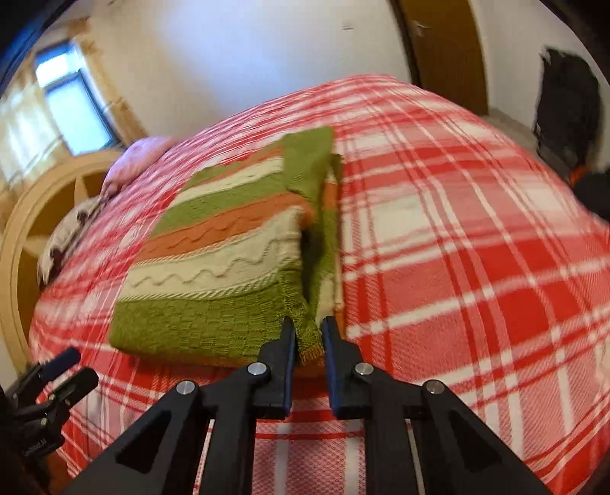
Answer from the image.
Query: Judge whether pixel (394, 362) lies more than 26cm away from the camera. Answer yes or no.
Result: No.
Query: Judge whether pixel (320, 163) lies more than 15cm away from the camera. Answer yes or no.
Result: Yes.
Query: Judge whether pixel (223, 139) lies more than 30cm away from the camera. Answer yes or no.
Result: Yes.
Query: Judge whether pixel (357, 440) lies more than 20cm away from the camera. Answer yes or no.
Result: No.
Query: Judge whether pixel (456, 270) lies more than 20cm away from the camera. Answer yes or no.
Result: No.
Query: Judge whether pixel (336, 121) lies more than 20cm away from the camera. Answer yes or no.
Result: Yes.
